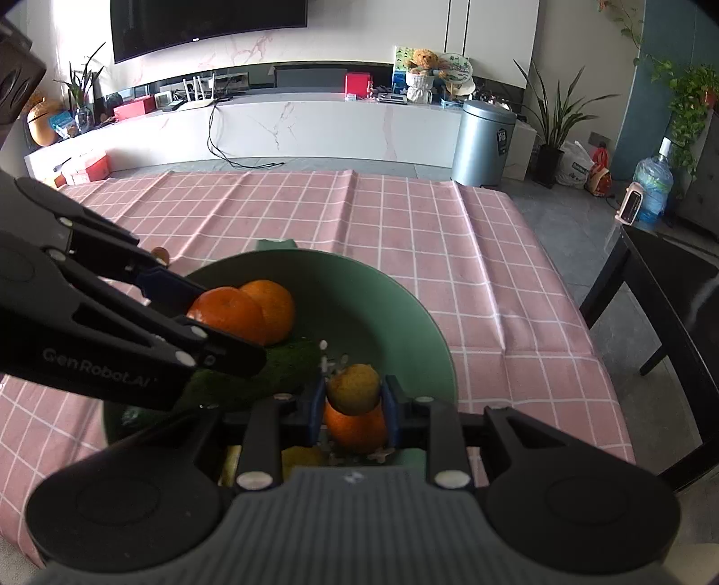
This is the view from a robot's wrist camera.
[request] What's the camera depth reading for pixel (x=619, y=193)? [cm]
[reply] That's 169.2 centimetres.
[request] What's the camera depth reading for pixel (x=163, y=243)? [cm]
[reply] That's 38.2 centimetres.
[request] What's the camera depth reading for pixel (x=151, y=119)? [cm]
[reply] That's 142.4 centimetres.
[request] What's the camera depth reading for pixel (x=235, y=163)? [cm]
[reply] That's 158.5 centimetres.
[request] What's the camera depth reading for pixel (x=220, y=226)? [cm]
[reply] That's 40.8 centimetres.
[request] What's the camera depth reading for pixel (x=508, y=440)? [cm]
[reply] That's 6.8 centimetres.
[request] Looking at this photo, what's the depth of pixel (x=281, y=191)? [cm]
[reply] Estimated at 47.7 centimetres.
